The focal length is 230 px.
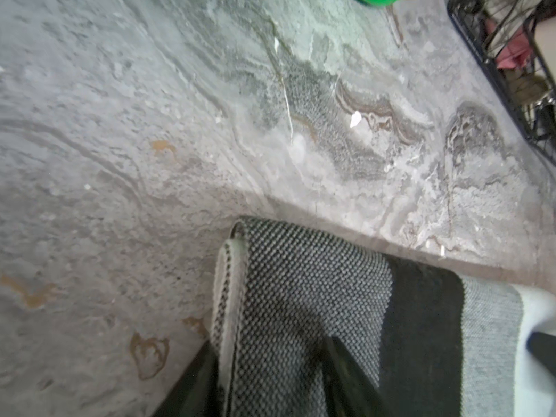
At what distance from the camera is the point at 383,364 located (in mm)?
106

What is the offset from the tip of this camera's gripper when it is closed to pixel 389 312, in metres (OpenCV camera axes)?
(0.053, -0.007, 0.014)

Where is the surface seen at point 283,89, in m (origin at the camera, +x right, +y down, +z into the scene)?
(0.003, -0.057, 0.121)

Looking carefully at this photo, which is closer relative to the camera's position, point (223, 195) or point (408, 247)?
point (223, 195)

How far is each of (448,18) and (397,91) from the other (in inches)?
4.26

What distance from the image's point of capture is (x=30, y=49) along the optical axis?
0.247 ft

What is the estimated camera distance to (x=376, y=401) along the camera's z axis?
60 mm

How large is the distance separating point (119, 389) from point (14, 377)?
2.9 cm

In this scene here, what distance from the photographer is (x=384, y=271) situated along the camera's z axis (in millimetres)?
108

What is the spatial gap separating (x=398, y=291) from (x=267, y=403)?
0.251 ft

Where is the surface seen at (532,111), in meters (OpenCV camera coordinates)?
(0.264, -0.094, 0.250)

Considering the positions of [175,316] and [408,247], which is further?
[408,247]

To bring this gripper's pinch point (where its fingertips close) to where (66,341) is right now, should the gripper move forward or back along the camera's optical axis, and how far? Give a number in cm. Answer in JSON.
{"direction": "back", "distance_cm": 2.1}

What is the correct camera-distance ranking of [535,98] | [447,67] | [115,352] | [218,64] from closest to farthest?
1. [115,352]
2. [218,64]
3. [447,67]
4. [535,98]

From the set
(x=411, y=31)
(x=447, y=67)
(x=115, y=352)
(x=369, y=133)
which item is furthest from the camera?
(x=447, y=67)

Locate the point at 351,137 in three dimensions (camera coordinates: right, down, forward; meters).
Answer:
(0.043, -0.040, 0.141)

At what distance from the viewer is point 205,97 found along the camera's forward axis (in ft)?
0.333

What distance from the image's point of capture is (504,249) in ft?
0.734

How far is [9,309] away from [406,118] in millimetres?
217

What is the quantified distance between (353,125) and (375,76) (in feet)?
0.134

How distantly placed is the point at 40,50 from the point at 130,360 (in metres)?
0.103

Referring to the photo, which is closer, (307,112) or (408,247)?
(307,112)

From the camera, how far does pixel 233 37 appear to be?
0.361ft

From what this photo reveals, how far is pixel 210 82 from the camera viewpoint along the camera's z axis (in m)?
0.103

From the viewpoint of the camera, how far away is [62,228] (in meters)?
0.075

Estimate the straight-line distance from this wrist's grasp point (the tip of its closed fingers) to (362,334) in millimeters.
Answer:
38

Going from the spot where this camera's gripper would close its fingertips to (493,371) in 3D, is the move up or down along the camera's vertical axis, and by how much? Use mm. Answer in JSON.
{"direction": "down", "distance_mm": 51}
